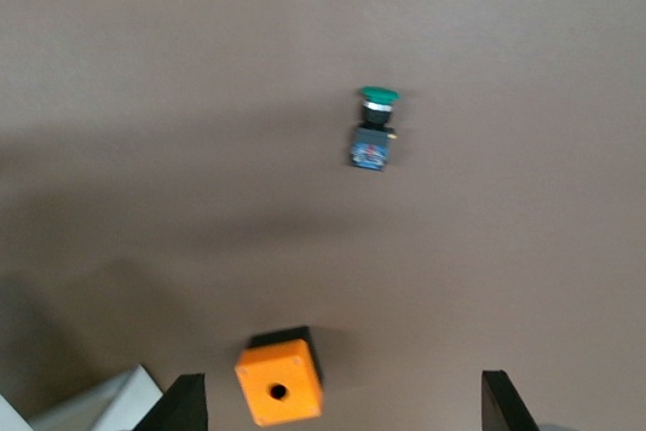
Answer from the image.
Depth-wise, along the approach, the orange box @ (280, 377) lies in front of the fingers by 32.4 centimeters.
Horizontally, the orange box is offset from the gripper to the left.
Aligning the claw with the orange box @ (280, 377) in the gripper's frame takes 8.9 centimeters to the left and 16.0 centimeters down.
